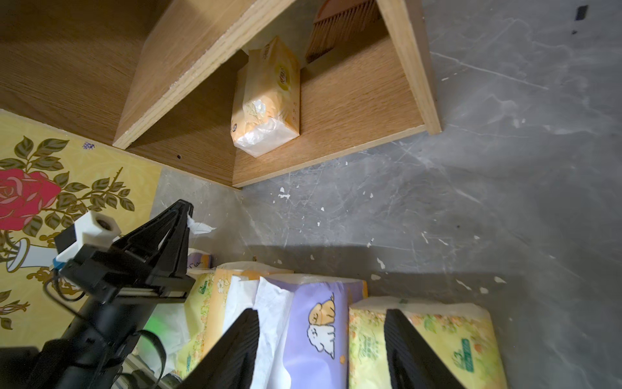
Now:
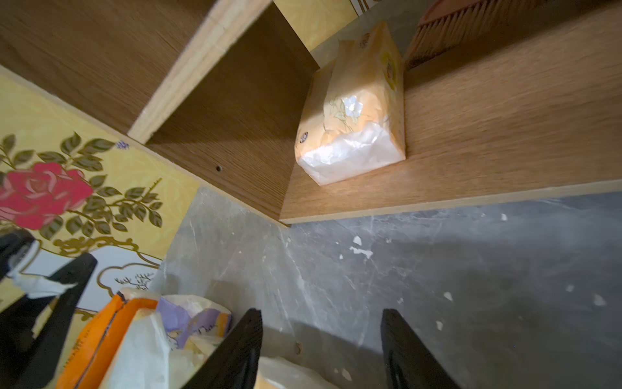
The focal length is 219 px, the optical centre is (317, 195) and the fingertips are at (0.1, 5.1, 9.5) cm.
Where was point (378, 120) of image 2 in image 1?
[274, 116]
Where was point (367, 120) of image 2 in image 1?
[268, 115]
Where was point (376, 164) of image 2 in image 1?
[283, 140]
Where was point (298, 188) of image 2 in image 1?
[241, 161]
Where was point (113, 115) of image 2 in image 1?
[100, 134]
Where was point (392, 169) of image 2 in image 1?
[294, 141]
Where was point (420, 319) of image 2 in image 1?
[311, 224]
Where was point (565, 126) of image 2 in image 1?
[363, 112]
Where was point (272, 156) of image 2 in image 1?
[218, 139]
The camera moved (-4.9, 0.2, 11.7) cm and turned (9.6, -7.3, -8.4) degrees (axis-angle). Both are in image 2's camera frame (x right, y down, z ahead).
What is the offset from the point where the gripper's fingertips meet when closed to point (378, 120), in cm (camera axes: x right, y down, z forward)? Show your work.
In image 1: (274, 116)
Lens distortion: small
With the camera's turn undone = (274, 116) rotated by (-9.6, 7.3, 8.4) degrees = (312, 153)
Parallax in x = 312 - 378 = -66 px
Pixels from centre = 312 - 317 = -5 px
Depth = (focal length * move right - pixels from centre * move ahead) / parallax = (219 * (-4.9) - (-5) * 11.7) / (-66) = (-1073.1 - (-58.5)) / (-66) = -1014.6 / (-66) = 15.4 cm
Right of the camera ~ 4.3 cm
Down from the camera ~ -4.9 cm
Offset = (right, down, depth) - fingertips = (4.3, -4.9, 15.4) - (0.1, 5.1, 9.5) = (4.2, -10.0, 5.9) cm
Between the fingers? no
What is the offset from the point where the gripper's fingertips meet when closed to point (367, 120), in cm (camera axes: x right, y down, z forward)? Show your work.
In image 1: (268, 115)
Lens distortion: small
With the camera's turn undone = (268, 115) rotated by (-9.6, 7.3, 8.4) degrees = (307, 152)
Parallax in x = 307 - 367 = -60 px
Pixels from centre = 307 - 317 = -10 px
Depth = (focal length * move right - pixels from centre * move ahead) / parallax = (219 * (-4.9) - (-10) * 11.7) / (-60) = (-1073.1 - (-117)) / (-60) = -956.1 / (-60) = 15.9 cm
Right of the camera ~ 3.6 cm
Down from the camera ~ -5.1 cm
Offset = (right, down, depth) - fingertips = (3.6, -5.1, 15.9) - (0.1, 5.1, 9.5) = (3.5, -10.2, 6.4) cm
Between the fingers? no
